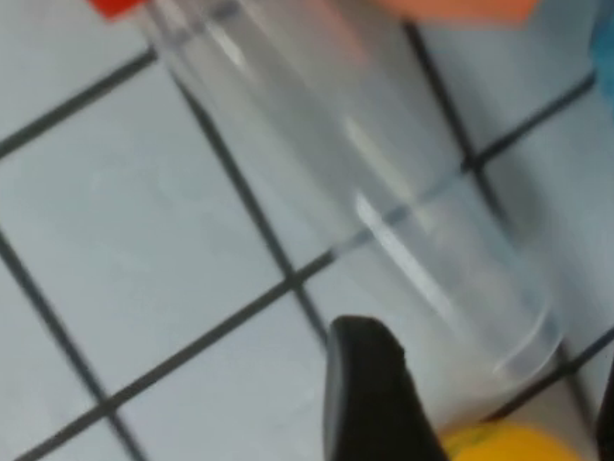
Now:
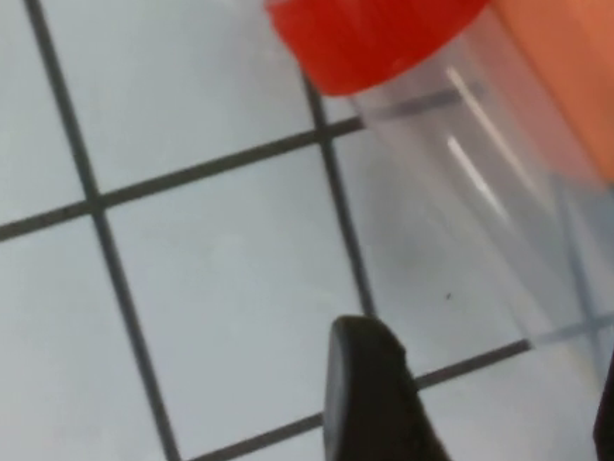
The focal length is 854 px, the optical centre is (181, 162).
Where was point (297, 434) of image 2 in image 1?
[217, 342]
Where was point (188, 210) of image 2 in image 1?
[49, 160]
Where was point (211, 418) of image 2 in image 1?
[129, 348]
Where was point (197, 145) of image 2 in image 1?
[41, 94]
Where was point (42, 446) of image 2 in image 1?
out of view
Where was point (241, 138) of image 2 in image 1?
[84, 76]
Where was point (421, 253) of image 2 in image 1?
[293, 141]
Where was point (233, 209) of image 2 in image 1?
[94, 147]
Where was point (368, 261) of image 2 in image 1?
[243, 163]
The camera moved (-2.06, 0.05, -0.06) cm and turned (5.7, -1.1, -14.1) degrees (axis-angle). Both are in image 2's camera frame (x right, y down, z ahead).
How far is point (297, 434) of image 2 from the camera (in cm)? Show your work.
Same point in image 1: (217, 342)
Lens distortion: small
Without the rotation = (217, 342) rotated by (-5.7, 1.1, 14.1) degrees = (178, 438)
Disparity in x = 178 − 297 = -119 px
Pixels from centre = 178 − 181 = -3 px
Depth = (focal length × move right − pixels from centre × move ahead) / disparity = (854 × (-2.06) − (-3) × (-0.06)) / (-119) = (-1759.24 − 0.18) / (-119) = -1759.42 / (-119) = 14.8 cm
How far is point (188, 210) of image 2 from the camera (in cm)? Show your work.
Same point in image 1: (49, 160)
Lens distortion: small
Without the rotation = (49, 160) rotated by (-5.7, 1.1, 14.1) degrees = (59, 214)
Disparity in x = 59 − 188 = -129 px
Pixels from centre = 59 − 181 = -122 px
Depth = (focal length × move right − pixels from centre × move ahead) / disparity = (854 × (-2.06) − (-122) × (-0.06)) / (-129) = (-1759.24 − 7.32) / (-129) = -1766.56 / (-129) = 13.7 cm
